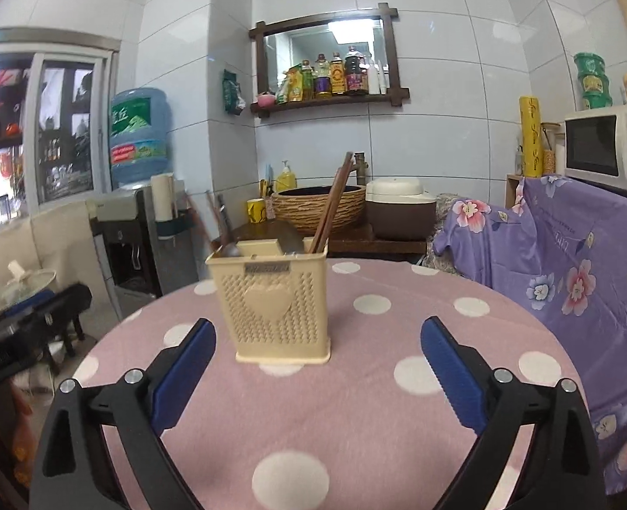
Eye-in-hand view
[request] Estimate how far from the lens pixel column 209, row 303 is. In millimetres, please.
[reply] 518
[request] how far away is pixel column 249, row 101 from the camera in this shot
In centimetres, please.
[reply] 118.3
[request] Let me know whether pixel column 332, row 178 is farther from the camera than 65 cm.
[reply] Yes.
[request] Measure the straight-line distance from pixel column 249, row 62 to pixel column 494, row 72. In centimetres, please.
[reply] 125.7
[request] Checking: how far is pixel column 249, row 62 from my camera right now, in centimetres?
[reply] 111.7
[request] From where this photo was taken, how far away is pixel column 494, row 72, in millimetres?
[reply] 847
